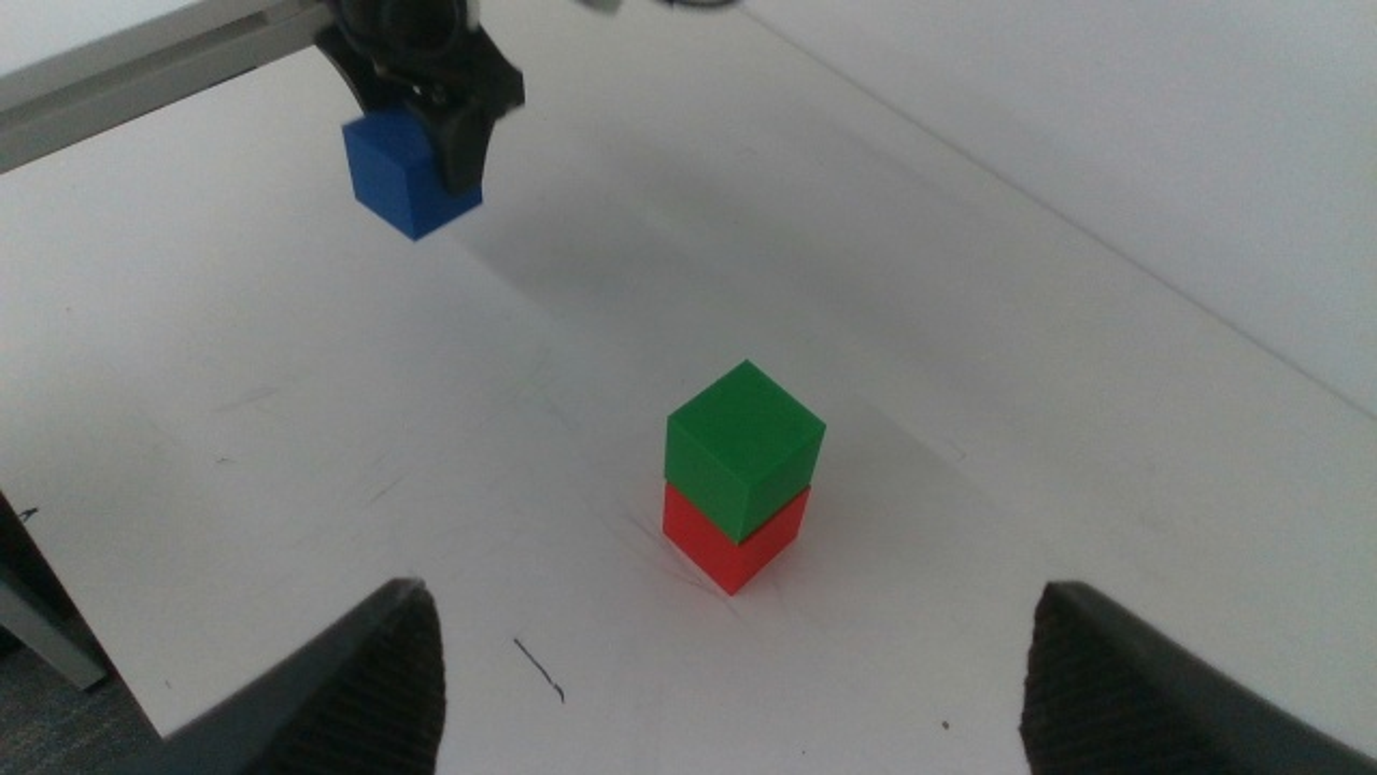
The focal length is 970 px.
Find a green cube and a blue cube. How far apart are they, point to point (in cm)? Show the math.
Green cube: at (743, 442), depth ≈ 41.1 cm
Blue cube: at (394, 171), depth ≈ 49.0 cm
Offset in the image plane ≈ 21.5 cm
Depth offset = 49.0 - 41.1 = 7.9 cm
Straight-line distance = √(offset in the image plane² + depth offset²) = √(21.5² + 7.9²) = 22.9 cm
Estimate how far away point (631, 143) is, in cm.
66.9
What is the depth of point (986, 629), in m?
0.483
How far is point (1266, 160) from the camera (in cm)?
56.1
